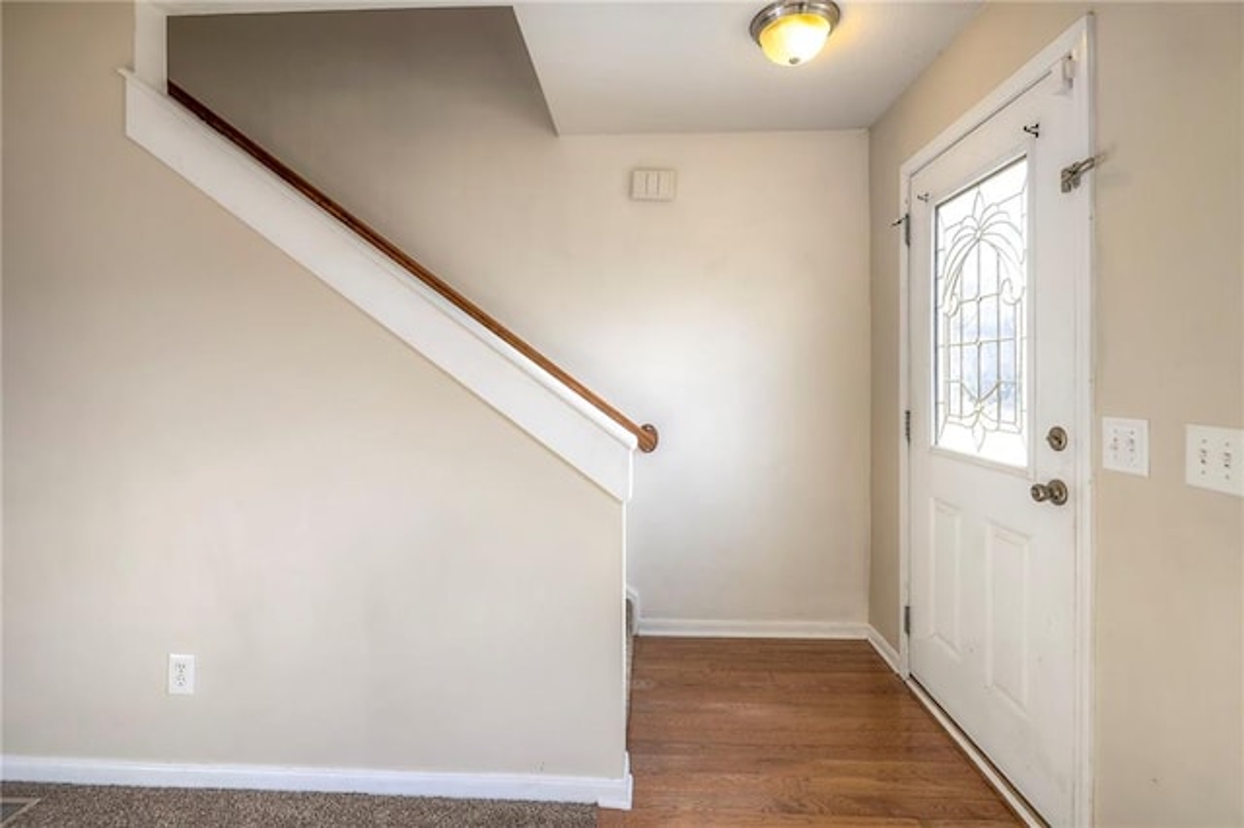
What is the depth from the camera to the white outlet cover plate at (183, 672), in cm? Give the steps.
Edges: (182, 653), (181, 695)
True size parallel to the image plane ≈ 11.6 cm
Size in the image = √((182 − 181)² + (695 − 653)²) = 42 px
Focal length ≈ 550 px
Distance = focal length × true size ÷ size in the image = 550 × 11.6 ÷ 42 = 151.9 cm
